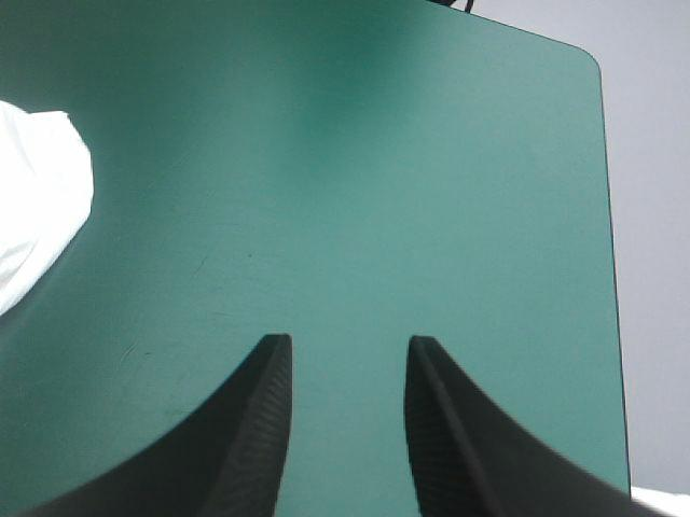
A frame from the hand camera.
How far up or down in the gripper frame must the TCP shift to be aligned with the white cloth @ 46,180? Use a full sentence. The TCP, moving up or down in the gripper frame to center on the white cloth @ 46,180, needs to go 1.5 in down.
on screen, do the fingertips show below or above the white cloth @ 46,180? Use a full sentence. In the image, the fingertips are below the white cloth @ 46,180.
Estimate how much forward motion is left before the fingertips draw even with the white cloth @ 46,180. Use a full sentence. Ignoring sideways offset, the white cloth @ 46,180 is ahead of the fingertips along the approach axis by 12.1 in.
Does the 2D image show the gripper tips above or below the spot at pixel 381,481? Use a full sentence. The gripper tips appear above the spot at pixel 381,481 in the 2D image.
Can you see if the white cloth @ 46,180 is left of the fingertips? Yes.
